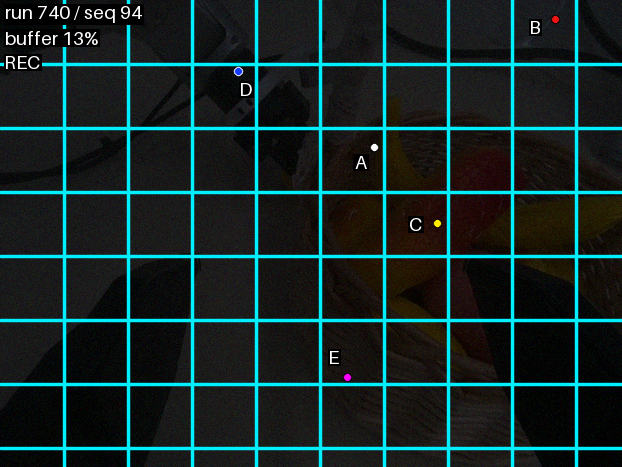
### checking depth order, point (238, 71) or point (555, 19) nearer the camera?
point (238, 71)

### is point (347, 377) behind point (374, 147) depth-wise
no

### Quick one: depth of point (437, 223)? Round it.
~20 cm

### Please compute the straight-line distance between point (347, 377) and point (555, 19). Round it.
~60 cm

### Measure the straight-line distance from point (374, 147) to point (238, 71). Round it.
~11 cm

